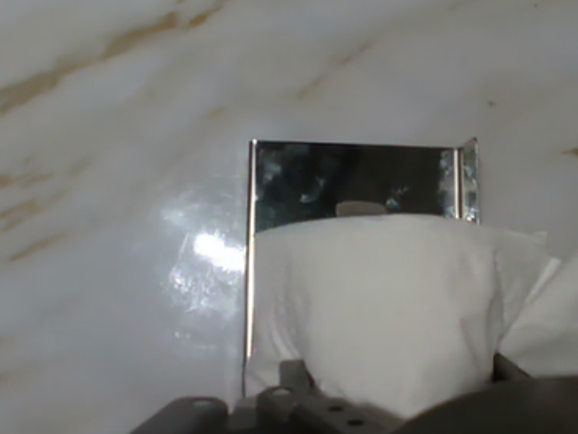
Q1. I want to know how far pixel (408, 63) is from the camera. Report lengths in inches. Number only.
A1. 13.2

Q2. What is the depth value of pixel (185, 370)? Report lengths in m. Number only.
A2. 0.321

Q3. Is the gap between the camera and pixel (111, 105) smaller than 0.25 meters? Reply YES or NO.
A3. NO

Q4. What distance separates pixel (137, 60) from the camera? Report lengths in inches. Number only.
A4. 13.5

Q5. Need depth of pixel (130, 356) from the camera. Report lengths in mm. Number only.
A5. 323

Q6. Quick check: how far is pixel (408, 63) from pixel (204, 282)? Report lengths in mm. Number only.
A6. 140

